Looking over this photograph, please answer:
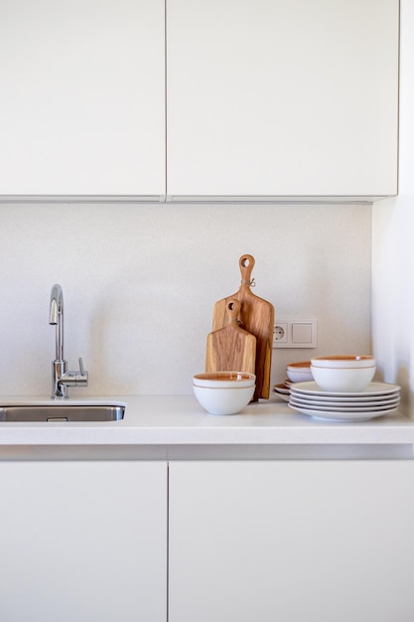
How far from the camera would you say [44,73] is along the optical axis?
2086 millimetres

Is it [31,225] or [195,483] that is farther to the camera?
[31,225]

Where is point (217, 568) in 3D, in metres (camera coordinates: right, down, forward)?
(0.03, 0.63, 1.92)

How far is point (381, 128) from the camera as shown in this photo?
83.6 inches

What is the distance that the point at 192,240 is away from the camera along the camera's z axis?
8.04 feet

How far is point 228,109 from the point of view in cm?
210

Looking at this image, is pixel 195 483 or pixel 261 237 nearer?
pixel 195 483

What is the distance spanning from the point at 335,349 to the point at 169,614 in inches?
38.5

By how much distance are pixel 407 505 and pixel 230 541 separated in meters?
0.44

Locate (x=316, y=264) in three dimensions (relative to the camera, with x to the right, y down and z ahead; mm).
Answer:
(346, -146, 2465)

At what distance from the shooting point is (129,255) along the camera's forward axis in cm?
245

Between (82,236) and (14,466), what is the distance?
2.71ft

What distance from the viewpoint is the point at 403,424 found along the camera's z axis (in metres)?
1.95

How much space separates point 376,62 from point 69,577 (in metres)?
1.56

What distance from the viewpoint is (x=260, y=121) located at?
2.11 metres

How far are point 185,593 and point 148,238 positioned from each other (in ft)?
3.51

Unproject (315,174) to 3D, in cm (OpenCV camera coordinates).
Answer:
(30, -37, 212)

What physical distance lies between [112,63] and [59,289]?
26.2 inches

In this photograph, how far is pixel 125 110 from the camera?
2.10 m

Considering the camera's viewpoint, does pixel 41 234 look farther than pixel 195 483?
Yes

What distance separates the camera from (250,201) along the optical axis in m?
2.40
